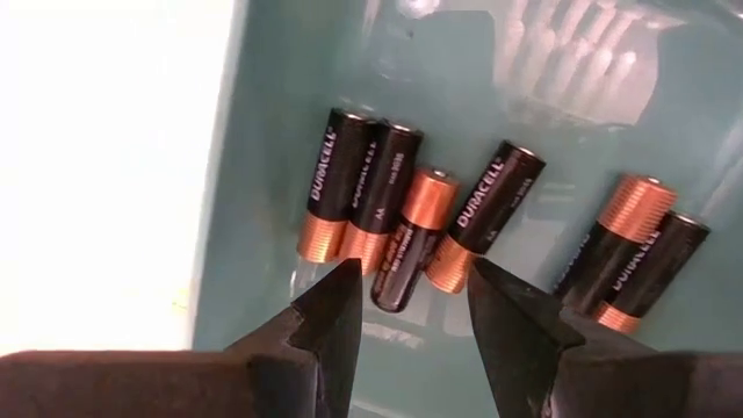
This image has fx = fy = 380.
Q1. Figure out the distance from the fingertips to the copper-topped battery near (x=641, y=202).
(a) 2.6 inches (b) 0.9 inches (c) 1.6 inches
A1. (a) 2.6 inches

